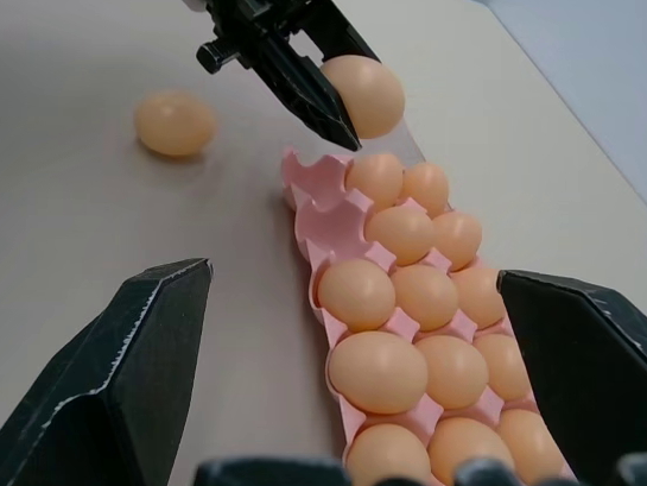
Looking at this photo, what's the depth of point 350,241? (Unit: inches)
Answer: 11.7 in.
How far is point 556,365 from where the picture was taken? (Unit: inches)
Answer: 3.2 in.
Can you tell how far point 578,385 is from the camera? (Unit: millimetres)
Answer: 75 mm.
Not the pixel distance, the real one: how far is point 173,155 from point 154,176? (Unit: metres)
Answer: 0.018 m.
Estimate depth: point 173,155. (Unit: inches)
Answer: 11.4 in.
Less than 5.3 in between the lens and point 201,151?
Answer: No.
